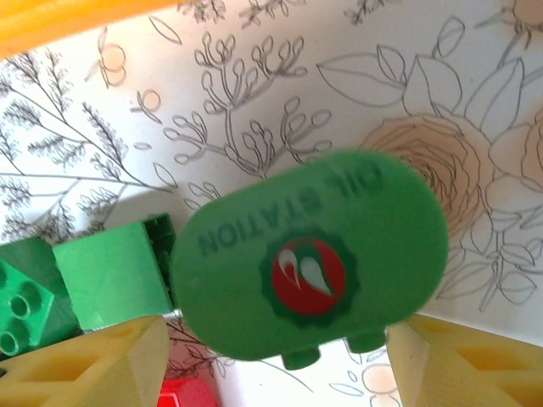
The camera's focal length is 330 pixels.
From the lens, the spot at pixel <241, 38> is about 10.2 cm away.
Seen from the camera, the spot at pixel <69, 73> lies at a depth of 11.8 cm.
Along the camera's viewing axis, the spot at pixel <90, 275> is 10.9 cm out.
From the viewpoint of this photo, the spot at pixel <370, 86> is 9.6 cm away.
The spot at pixel <316, 14> appears at a camera distance of 9.6 cm.
